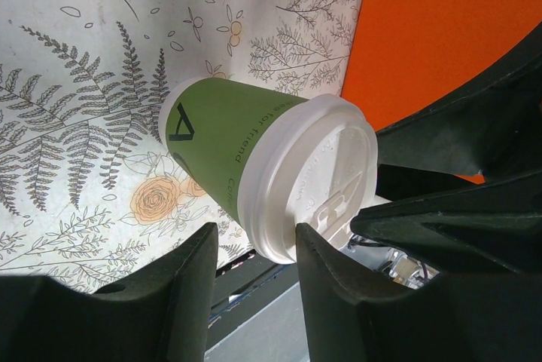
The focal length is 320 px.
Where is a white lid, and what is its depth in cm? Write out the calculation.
Pixel: (309, 179)
Edge pixels: (265, 256), (352, 105)
Span in pixels = √((352 − 265)² + (256 − 105)²) = 174 px
Real span ≈ 8.1 cm
Distance from the camera = focal length × real span / span in pixels = 320 × 8.1 / 174 = 14.9 cm
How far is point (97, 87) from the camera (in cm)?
17.7
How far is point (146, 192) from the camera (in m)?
0.233
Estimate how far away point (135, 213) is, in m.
0.234
